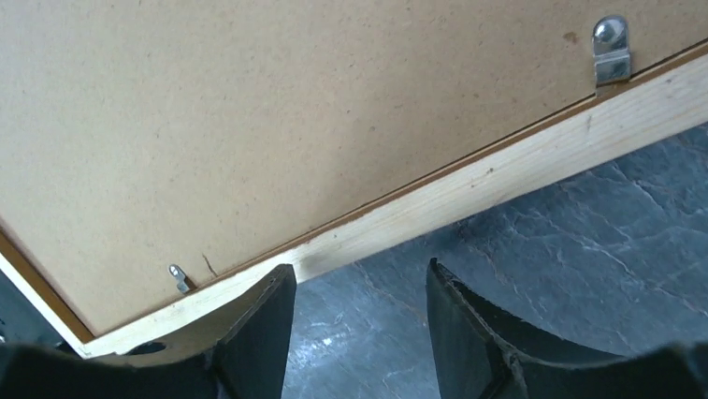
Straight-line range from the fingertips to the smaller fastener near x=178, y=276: 5 inches.
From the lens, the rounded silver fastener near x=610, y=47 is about 4 inches away.
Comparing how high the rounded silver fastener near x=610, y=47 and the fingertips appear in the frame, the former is higher.
